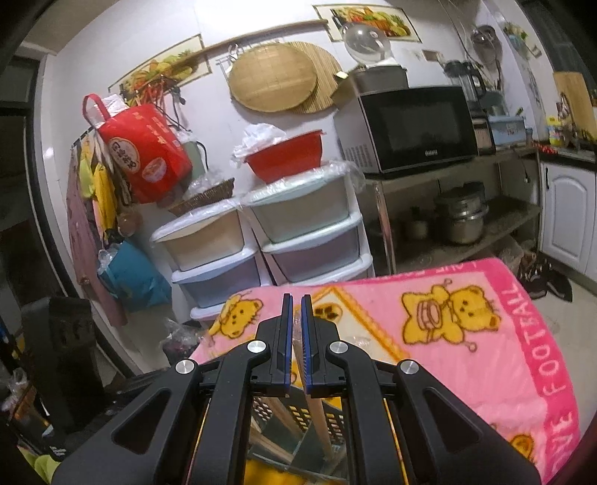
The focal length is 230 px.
Compute the depth of the spot at pixel (162, 260) in camera coordinates. 102.4 centimetres
The spot at pixel (300, 243) and the spot at pixel (201, 106): which is further from the camera? the spot at pixel (201, 106)
The spot at pixel (469, 381) and the spot at pixel (492, 254): which of them is farther from the lens? the spot at pixel (492, 254)
